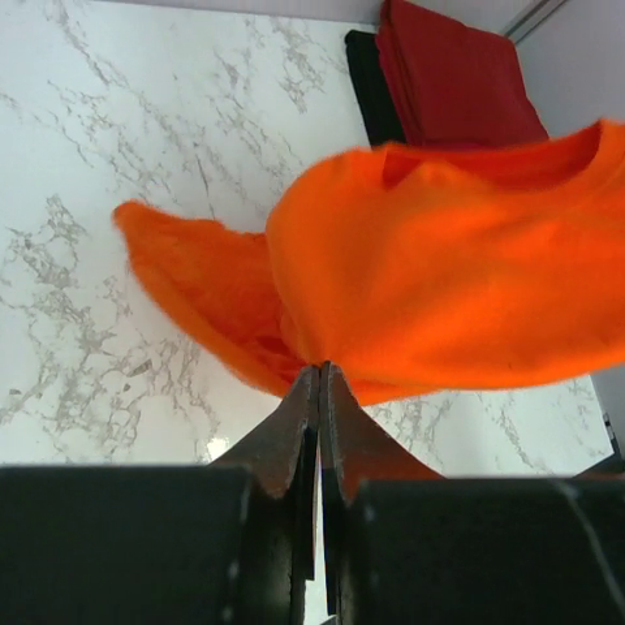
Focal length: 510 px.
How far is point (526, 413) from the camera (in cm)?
70.6
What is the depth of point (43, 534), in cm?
3.1
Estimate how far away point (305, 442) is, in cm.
9.2
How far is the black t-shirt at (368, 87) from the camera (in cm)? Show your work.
True size ~ 4.3 cm
Opposite edges: (354, 92), (385, 83)
Apparent size = sqrt((385 - 354)**2 + (92 - 83)**2) = 32 px
Depth = focal length * true size / apparent size = 510 * 4.3 / 32 = 68.5 cm
